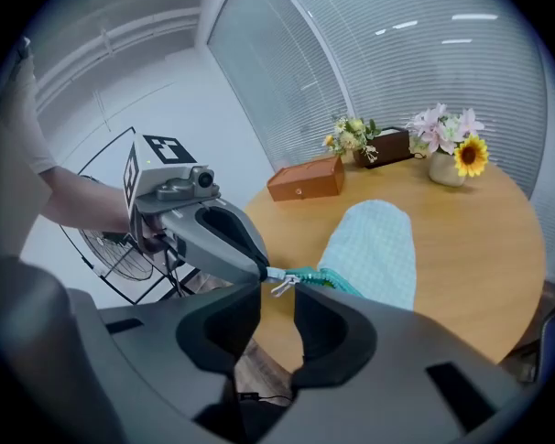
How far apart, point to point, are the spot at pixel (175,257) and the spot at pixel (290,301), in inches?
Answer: 7.2
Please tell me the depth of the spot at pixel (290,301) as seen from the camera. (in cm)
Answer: 21.3
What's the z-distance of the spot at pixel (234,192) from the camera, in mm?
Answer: 1735
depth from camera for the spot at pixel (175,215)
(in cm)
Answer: 10.7
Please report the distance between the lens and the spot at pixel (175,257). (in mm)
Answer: 127
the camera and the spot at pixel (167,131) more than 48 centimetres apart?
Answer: Yes
